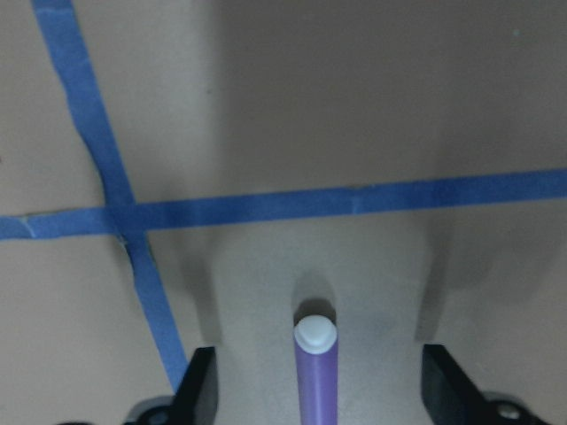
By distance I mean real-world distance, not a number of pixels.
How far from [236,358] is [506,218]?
0.110 meters

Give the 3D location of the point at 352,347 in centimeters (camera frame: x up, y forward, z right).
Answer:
(-5.2, 16.0, 2.6)

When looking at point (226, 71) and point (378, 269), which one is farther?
point (378, 269)

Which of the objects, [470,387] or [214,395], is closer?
[470,387]

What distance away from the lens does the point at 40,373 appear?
0.168 m

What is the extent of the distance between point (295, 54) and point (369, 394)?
0.461 ft

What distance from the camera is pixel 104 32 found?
0.102m

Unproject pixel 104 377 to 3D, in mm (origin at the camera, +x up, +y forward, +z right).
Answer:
(-68, 169, -75)

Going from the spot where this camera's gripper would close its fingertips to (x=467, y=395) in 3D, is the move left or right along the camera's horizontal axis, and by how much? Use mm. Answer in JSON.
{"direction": "right", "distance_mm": 38}

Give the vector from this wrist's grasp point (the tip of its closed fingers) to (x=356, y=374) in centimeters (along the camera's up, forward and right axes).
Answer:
(-0.8, 0.8, 1.6)

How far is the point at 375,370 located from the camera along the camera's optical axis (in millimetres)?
167

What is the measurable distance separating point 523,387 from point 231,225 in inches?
5.58

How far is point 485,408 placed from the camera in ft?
0.354

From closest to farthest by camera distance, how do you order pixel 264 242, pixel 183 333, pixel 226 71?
pixel 226 71
pixel 264 242
pixel 183 333

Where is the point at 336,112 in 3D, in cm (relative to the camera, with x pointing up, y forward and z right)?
(2.8, 11.2, 1.4)

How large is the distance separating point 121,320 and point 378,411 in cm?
11.6

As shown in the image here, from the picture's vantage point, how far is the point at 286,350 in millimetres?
161

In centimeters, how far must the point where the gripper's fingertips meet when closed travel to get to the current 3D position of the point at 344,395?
2.8

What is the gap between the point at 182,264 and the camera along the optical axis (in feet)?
0.457

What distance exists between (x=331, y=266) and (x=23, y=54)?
0.107m

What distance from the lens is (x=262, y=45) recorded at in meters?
0.104

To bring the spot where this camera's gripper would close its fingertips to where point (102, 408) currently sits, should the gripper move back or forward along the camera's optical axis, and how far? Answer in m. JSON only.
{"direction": "forward", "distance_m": 0.020}

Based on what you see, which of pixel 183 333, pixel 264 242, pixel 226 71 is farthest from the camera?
pixel 183 333

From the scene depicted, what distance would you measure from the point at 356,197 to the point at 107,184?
76mm

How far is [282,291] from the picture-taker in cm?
14.5

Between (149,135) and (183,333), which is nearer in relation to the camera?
(149,135)

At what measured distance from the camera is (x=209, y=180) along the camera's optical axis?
0.123 metres
